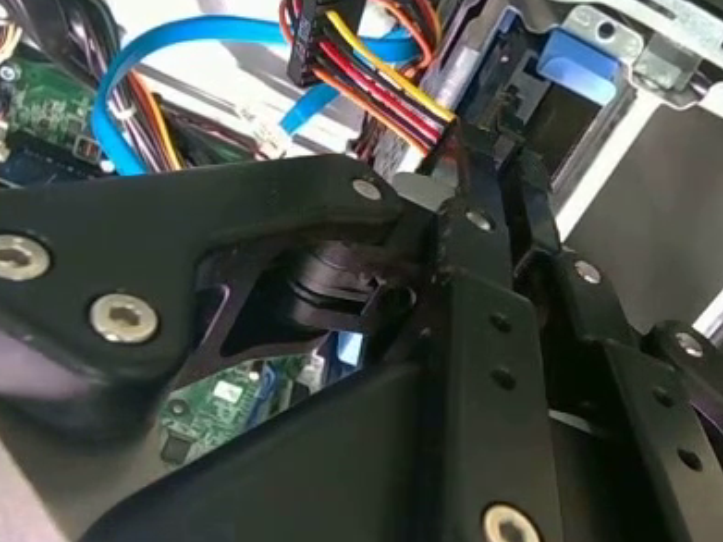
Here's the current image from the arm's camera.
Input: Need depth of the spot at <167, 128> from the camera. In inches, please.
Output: 10.5 in
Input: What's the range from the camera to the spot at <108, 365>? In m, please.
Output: 0.069 m
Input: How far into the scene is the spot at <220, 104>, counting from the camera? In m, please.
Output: 0.327 m
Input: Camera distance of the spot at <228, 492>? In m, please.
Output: 0.068 m
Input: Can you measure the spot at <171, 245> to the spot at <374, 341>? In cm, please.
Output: 4.3 cm
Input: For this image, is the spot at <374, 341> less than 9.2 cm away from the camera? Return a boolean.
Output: false
